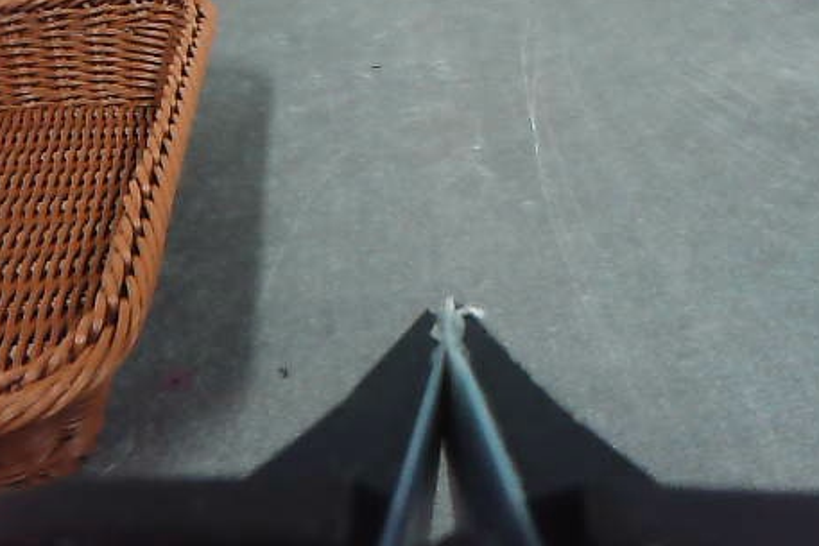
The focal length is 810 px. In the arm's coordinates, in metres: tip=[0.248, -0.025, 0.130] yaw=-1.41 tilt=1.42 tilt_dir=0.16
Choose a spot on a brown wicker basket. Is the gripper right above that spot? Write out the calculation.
Brown wicker basket: pixel (29, 113)
Spot straight below the gripper: below the picture
Offset right in the picture ~ -0.216 m
Offset up in the picture ~ 0.274 m
Picture right, in the arm's axes = (cos(yaw), sin(yaw)) = (cos(-1.41), sin(-1.41)) = (0.160, -0.987)
Picture up, in the arm's axes = (-sin(yaw), cos(yaw)) = (0.987, 0.160)
Move = offset right * picture right + offset up * picture up = -0.216 * (0.160, -0.987) + 0.274 * (0.987, 0.160) = (0.236, 0.257) m
Target = tip + move = (0.248, -0.025) + (0.236, 0.257) = (0.484, 0.232) m
Length of the move = sqrt(0.236**2 + 0.257**2) = 0.349 m
Lined up (within 0.02 m)? 0.349 >= 0.02, so no
